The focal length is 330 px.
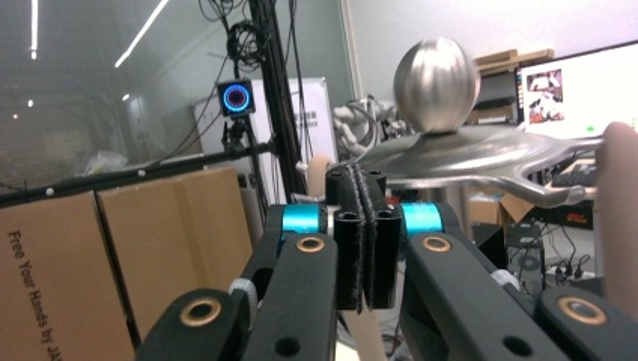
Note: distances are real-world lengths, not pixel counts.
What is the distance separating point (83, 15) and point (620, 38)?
12.048ft

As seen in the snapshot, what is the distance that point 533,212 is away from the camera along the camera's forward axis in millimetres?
2544

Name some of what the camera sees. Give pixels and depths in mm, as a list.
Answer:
- steel ball (437, 86): 120 mm

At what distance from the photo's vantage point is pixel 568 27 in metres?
2.368

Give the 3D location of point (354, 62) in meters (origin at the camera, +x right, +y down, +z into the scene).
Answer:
(0.397, -1.316, 3.659)

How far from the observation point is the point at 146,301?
174.0 centimetres

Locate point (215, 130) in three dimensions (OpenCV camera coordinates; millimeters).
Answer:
(-753, -364, 2392)

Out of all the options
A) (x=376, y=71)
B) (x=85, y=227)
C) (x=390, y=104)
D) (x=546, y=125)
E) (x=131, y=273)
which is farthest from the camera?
(x=376, y=71)

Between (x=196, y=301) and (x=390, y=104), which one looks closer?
(x=196, y=301)

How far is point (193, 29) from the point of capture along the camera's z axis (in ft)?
8.924

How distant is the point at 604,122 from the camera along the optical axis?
130.6 cm

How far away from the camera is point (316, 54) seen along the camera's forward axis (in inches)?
132.47

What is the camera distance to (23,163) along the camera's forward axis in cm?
208.1

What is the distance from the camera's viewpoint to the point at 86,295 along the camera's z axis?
1573 millimetres

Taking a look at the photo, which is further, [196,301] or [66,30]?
[66,30]

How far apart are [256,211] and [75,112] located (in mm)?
1449

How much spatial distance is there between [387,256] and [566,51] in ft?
10.156

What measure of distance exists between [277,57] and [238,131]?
1.194 ft
